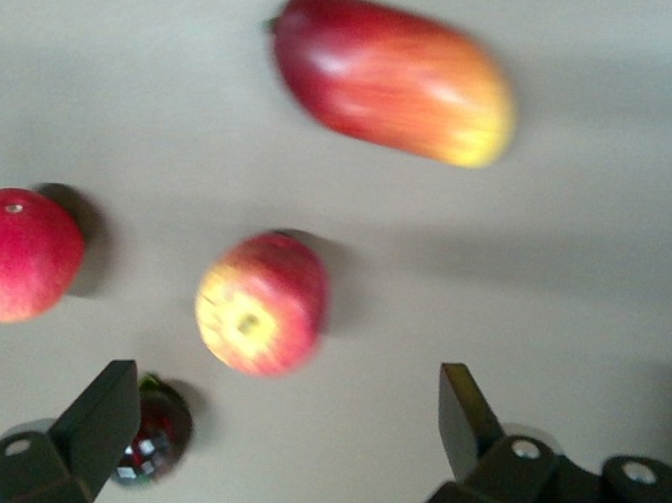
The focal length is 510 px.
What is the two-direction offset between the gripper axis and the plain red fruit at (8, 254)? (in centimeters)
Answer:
left 16.3 cm, up 2.0 cm
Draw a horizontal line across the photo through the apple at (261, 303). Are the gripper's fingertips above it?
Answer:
no
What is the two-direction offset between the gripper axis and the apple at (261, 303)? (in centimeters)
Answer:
left 1.9 cm, up 0.1 cm
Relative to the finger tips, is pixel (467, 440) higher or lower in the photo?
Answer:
lower
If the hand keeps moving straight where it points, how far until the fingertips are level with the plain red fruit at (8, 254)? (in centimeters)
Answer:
approx. 11.9 cm
